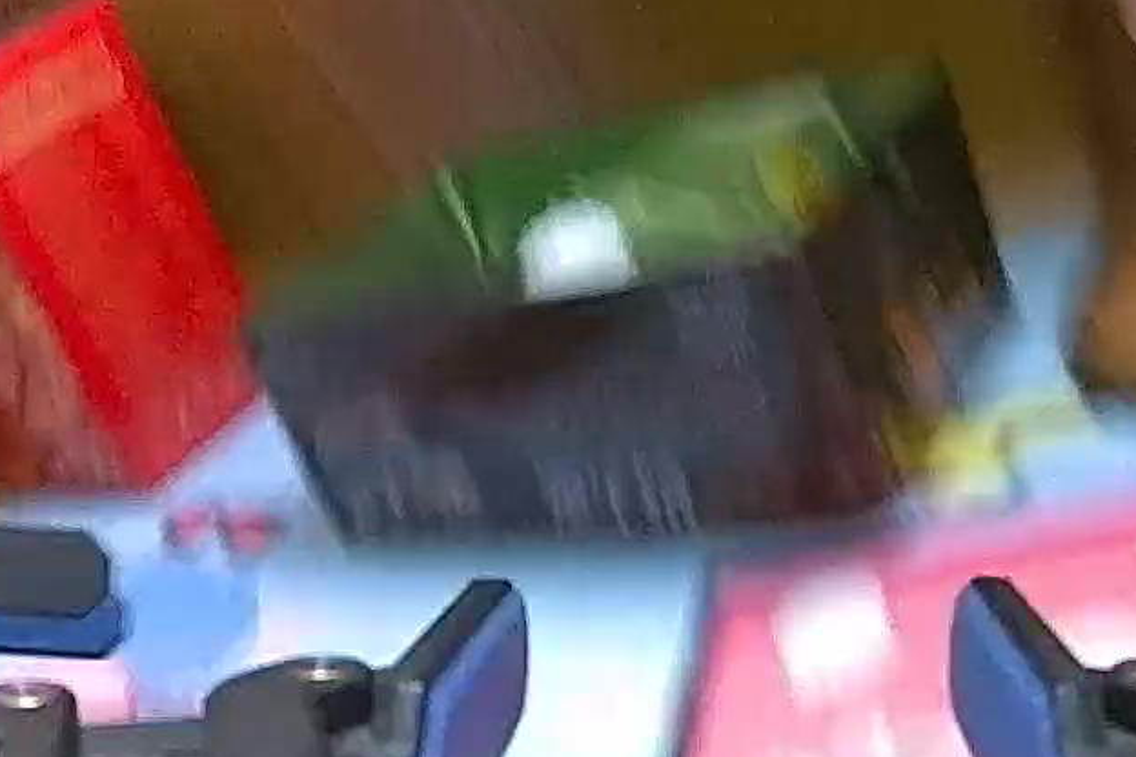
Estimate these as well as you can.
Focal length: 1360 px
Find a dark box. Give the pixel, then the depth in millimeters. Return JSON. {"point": [621, 395], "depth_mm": 357}
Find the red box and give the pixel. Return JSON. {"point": [75, 232]}
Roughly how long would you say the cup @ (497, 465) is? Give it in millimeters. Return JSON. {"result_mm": null}
